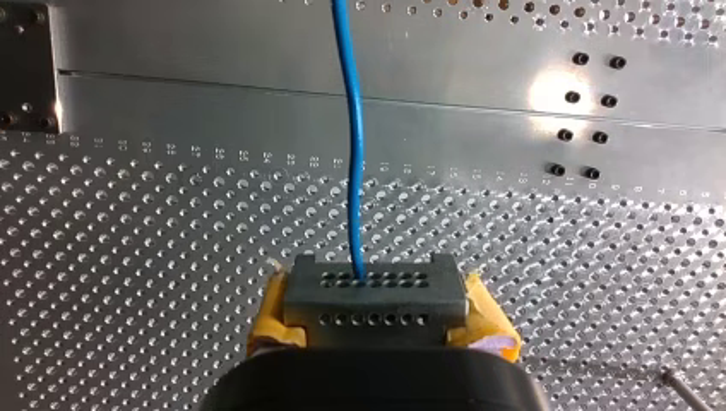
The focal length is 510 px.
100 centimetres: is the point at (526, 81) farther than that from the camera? No.
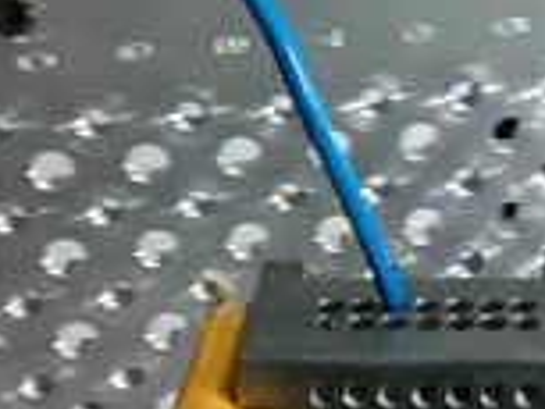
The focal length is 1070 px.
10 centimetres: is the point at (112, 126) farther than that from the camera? Yes.
